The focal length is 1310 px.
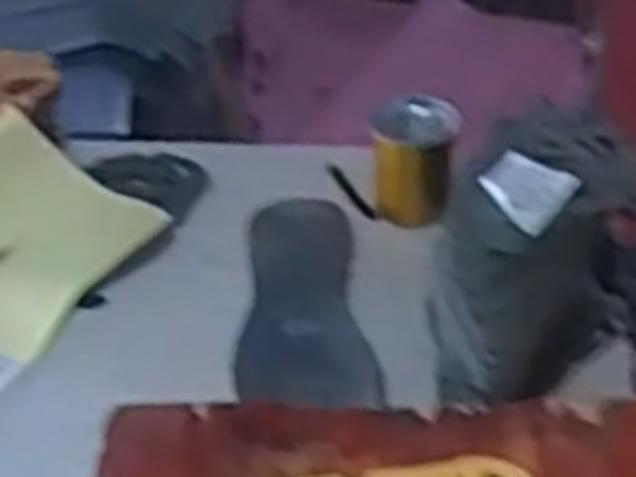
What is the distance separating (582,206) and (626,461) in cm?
21.5

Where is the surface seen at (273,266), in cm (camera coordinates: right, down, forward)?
(-3.8, 2.4, 108.9)

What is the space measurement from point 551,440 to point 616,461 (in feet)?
0.125

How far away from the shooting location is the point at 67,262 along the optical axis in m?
1.138

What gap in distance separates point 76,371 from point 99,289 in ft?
0.319

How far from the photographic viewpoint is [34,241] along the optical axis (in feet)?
3.724

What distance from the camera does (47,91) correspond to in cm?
119.3

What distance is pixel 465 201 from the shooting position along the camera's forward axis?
92.9 centimetres

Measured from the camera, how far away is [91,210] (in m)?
1.154

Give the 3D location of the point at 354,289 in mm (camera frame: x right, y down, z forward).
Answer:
(31, 44, 1128)

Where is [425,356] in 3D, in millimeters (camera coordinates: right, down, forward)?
(88, 97, 1086)

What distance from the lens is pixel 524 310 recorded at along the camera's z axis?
89.0 cm

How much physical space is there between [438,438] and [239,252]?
0.390 metres

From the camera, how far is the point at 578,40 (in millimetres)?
2018

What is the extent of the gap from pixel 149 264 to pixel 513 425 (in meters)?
0.439

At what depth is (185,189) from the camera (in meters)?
1.231

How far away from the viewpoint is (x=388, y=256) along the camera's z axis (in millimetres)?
1130
